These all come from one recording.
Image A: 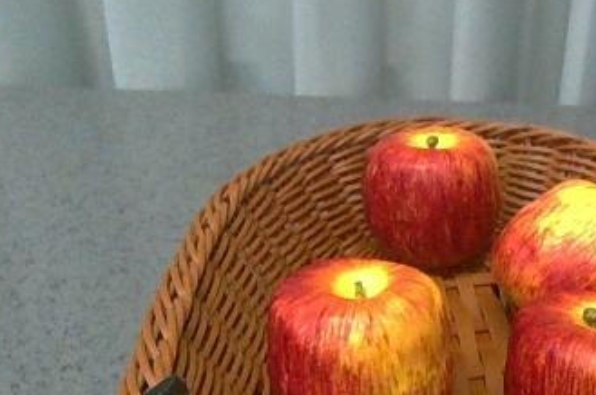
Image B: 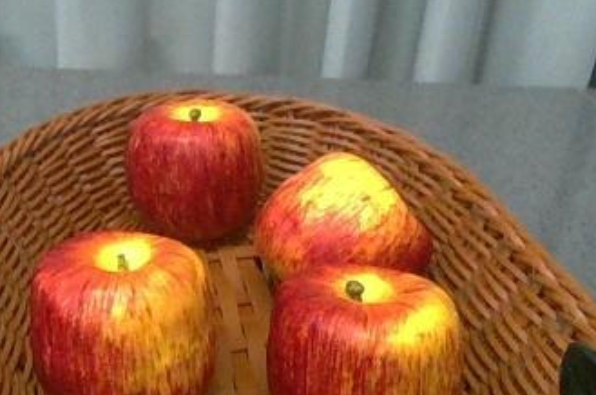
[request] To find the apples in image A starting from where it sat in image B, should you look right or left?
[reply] right
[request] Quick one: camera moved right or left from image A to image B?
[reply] right
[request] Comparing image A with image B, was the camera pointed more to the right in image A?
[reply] no
